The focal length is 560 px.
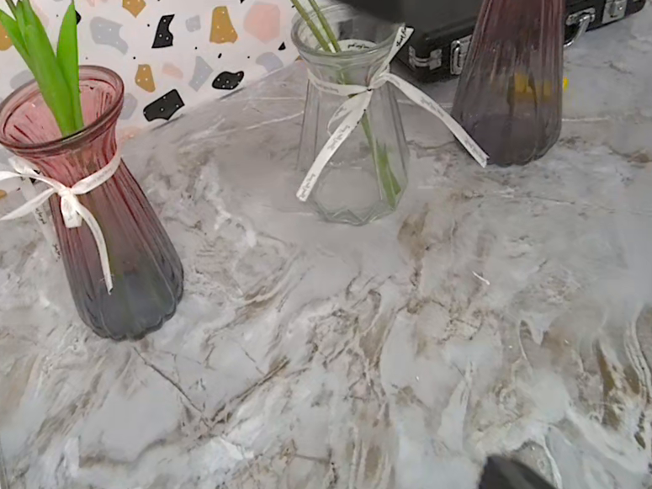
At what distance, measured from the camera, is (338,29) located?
0.494 m

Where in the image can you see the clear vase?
(357, 144)

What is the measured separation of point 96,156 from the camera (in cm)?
37.5

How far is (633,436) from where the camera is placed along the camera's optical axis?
441 mm

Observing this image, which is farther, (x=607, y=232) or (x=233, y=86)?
(x=233, y=86)

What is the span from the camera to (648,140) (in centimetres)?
62.8

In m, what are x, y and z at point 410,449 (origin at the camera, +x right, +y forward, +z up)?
(0.052, 0.433, -0.131)

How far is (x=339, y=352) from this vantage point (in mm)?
482

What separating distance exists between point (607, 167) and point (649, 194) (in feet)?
0.138

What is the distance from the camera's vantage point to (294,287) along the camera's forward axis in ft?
1.719

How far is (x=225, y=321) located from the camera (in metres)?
0.502

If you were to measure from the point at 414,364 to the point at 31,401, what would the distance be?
31.5cm

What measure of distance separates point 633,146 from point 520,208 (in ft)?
0.468

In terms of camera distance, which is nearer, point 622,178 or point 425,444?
point 425,444

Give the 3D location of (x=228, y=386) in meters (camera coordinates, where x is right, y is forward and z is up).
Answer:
(-0.082, 0.464, -0.106)

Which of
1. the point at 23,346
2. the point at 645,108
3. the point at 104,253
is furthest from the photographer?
the point at 645,108

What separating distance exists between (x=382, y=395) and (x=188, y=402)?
149 millimetres

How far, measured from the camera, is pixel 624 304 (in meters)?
0.506
